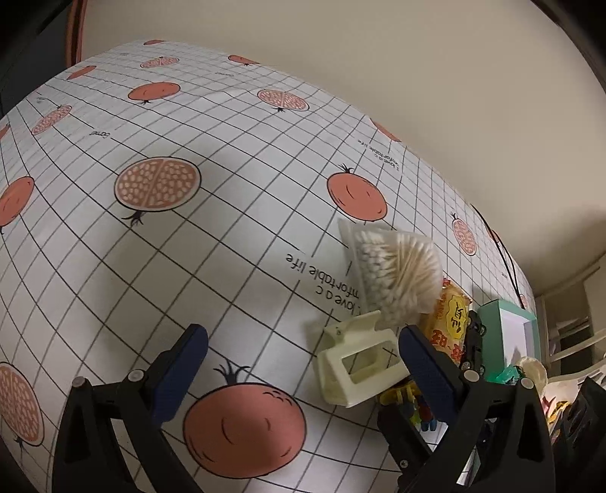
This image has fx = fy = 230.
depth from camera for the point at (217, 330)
12.2 centimeters from the camera.
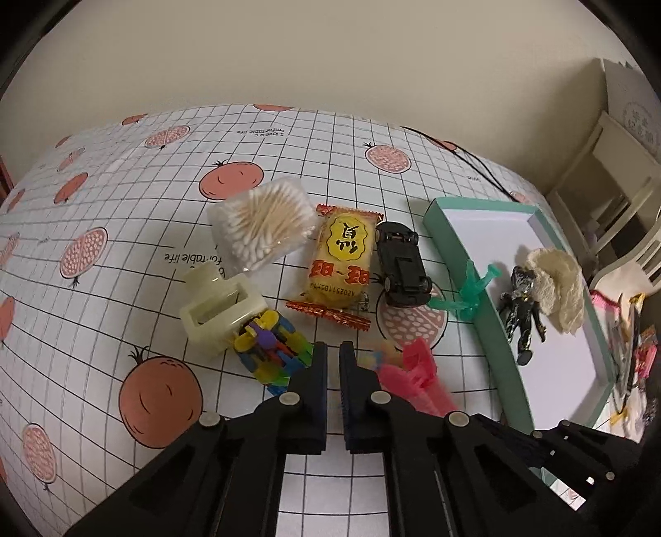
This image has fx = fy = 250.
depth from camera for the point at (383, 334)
17.9 centimeters from the camera.
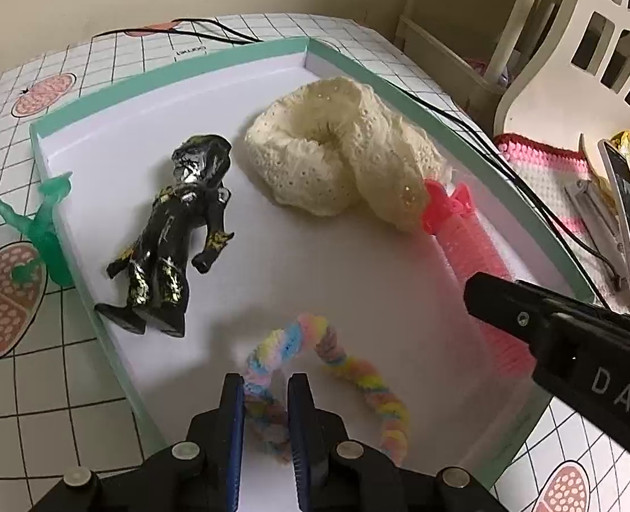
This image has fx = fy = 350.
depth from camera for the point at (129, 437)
11.1 centimeters from the camera.
